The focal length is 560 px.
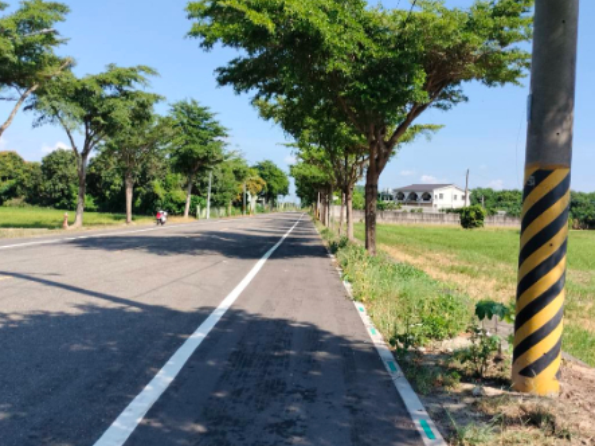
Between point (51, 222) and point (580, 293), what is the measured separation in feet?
125

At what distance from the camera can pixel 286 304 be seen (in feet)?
32.1

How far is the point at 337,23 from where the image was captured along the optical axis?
13276 mm

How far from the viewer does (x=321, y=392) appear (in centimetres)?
499

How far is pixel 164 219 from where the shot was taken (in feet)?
141

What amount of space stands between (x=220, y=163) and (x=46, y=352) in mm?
51712

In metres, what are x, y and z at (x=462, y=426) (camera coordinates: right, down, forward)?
(1.30, 1.60, 4.20)

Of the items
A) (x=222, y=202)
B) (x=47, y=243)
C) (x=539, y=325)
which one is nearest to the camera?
(x=539, y=325)

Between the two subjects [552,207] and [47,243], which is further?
[47,243]

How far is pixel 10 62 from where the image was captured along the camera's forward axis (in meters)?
24.9

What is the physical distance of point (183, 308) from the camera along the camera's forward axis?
8.86m

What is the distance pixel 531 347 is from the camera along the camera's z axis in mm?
4762

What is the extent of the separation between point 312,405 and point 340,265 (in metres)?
12.1

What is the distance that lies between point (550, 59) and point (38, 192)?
85.5 metres

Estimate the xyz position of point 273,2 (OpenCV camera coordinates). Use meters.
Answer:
(-0.50, -4.77, 12.41)

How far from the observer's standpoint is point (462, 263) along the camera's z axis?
21.2m

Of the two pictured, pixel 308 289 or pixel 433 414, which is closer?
pixel 433 414

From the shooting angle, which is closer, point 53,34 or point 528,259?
point 528,259

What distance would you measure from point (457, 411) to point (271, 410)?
1573 millimetres

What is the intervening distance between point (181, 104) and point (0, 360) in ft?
150

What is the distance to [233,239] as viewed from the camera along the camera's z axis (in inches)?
1062

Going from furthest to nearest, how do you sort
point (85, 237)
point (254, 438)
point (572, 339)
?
1. point (85, 237)
2. point (572, 339)
3. point (254, 438)

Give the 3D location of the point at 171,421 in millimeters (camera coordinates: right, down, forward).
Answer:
(-957, 1510, 4235)
